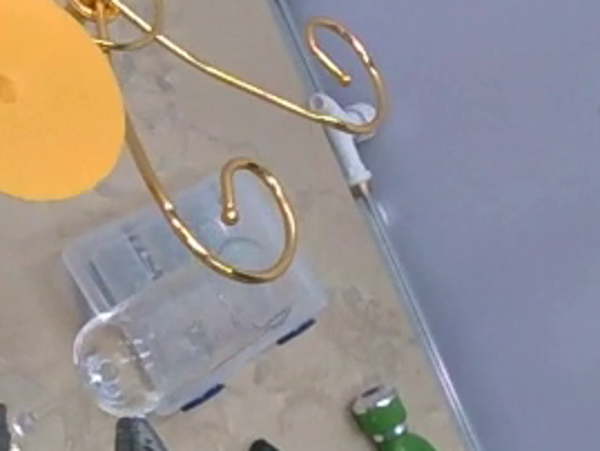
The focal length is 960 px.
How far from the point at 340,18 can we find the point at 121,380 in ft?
1.75

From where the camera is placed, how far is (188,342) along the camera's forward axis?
68.5 cm

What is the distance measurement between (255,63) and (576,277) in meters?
0.35

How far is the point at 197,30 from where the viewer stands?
907 mm

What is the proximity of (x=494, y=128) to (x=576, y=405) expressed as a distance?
26.0cm

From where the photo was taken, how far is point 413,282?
1008 millimetres

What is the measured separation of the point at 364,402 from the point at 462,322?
207mm

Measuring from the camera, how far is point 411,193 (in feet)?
3.28

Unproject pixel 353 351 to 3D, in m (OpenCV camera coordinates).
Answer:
(0.042, 0.110, 0.850)

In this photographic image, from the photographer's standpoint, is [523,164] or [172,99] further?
[523,164]

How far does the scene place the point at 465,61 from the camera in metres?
0.95

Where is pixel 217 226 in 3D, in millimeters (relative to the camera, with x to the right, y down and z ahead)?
(-66, 1, 748)

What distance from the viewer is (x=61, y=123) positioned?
0.891ft

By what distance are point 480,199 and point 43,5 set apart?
0.71 m

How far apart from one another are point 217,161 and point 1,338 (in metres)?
0.29

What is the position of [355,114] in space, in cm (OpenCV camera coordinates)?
(5.0, -10.9, 99.2)

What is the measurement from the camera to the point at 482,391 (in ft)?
3.18

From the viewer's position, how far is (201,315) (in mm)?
702

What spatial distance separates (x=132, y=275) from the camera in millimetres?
672
